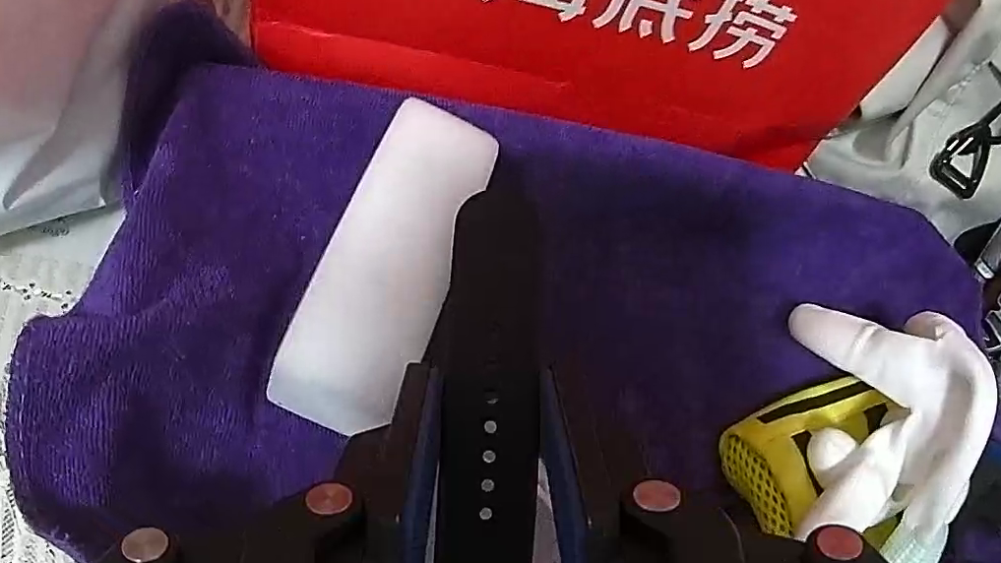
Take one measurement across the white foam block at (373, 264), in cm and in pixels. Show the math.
True size ≈ 3.0 cm
Endpoints: (327, 242), (445, 299)
Apparent size = √((445 − 327)² + (299 − 242)²) = 131 px
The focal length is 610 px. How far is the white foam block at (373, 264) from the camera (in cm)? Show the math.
Depth = focal length × true size ÷ apparent size = 610 × 3.0 ÷ 131 = 14.0 cm
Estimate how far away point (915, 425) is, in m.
0.148
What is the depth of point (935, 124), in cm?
22.8
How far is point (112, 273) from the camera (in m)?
0.130
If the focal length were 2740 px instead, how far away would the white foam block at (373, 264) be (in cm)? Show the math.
Depth = focal length × true size ÷ apparent size = 2740 × 3.0 ÷ 131 = 62.7 cm
